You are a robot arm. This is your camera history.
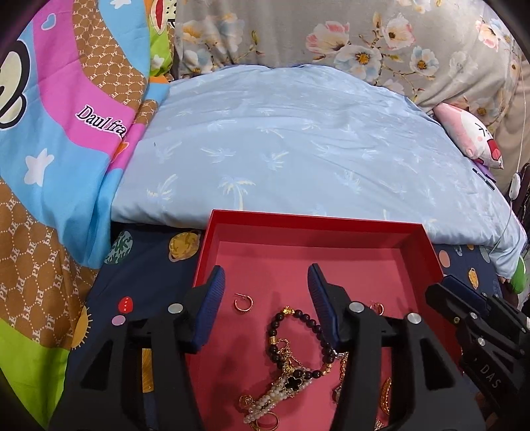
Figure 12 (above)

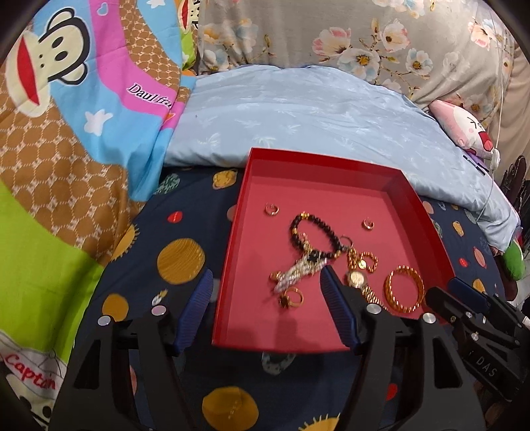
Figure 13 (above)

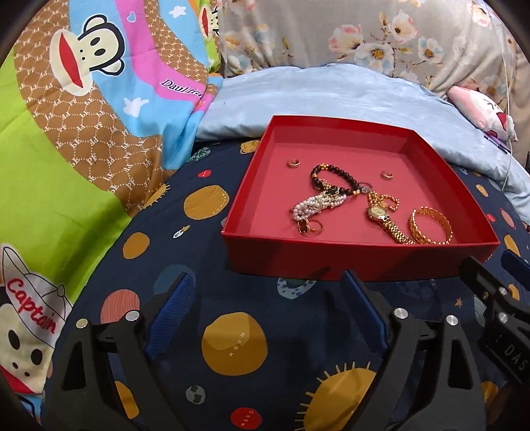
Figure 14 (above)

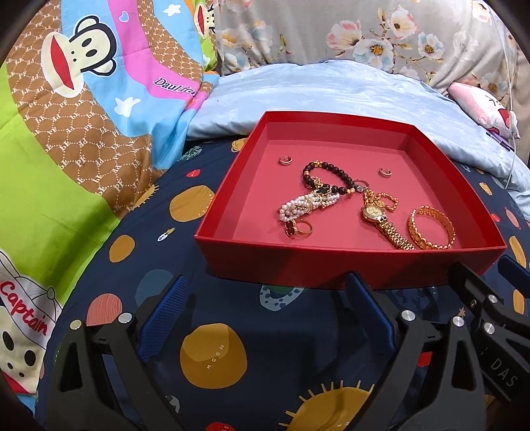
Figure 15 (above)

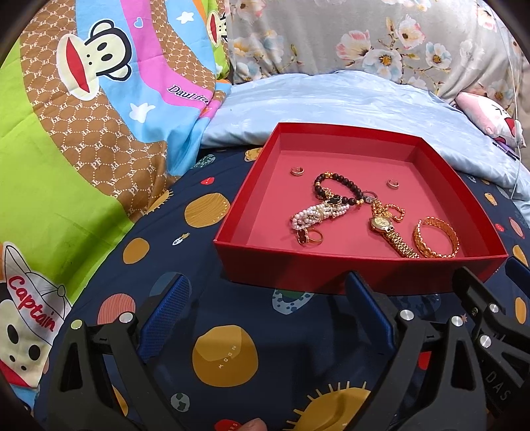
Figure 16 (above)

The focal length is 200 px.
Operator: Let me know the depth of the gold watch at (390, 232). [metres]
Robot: 0.165 m.
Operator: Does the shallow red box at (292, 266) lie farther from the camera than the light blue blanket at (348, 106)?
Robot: no
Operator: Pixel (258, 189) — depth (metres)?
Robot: It's about 0.205 m away.
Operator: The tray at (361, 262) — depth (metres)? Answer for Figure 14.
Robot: Around 0.121 m.
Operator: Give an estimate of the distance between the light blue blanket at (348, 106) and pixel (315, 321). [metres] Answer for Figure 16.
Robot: About 0.472 m apart.
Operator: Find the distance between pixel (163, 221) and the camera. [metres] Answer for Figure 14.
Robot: Looks like 0.210 m.
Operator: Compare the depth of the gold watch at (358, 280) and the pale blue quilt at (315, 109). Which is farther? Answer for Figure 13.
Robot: The pale blue quilt sits farther back.
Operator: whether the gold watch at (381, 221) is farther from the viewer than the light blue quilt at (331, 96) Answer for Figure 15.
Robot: no
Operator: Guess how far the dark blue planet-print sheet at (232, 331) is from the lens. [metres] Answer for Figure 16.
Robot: The camera is 0.123 m from the dark blue planet-print sheet at (232, 331).
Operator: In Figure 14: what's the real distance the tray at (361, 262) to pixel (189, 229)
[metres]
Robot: Somewhere around 0.161 m.
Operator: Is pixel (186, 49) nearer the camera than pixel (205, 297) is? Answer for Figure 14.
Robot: no
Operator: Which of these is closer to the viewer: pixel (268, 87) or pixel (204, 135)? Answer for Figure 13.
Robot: It's pixel (204, 135).
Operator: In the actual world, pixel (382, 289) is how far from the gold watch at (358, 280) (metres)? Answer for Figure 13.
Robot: Roughly 0.037 m in a straight line.
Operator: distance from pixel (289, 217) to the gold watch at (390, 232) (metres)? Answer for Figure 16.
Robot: Somewhere around 0.101 m.
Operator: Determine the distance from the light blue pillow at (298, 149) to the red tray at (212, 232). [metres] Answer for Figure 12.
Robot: I get 0.187 m.
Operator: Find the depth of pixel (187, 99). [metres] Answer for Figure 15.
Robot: I'd estimate 0.348 m.
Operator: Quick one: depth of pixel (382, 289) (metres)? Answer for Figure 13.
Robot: About 0.187 m from the camera.
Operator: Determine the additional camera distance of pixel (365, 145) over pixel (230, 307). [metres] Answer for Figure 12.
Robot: That's about 0.165 m.
